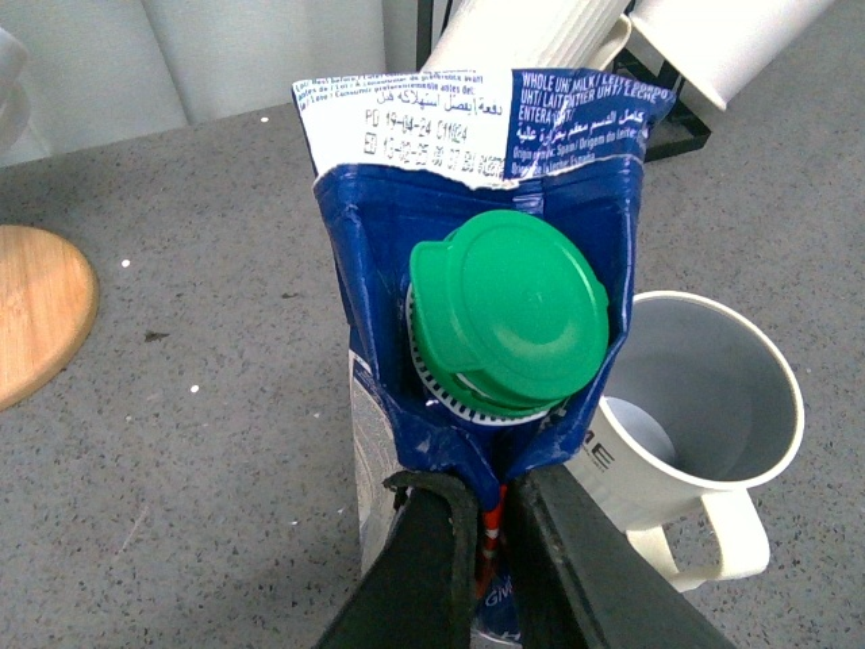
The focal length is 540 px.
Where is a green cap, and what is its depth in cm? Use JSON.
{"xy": [512, 315], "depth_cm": 7.6}
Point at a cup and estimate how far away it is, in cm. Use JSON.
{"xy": [703, 392], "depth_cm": 24.6}
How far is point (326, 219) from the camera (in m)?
0.082
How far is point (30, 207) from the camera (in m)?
0.358
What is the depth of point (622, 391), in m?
0.281
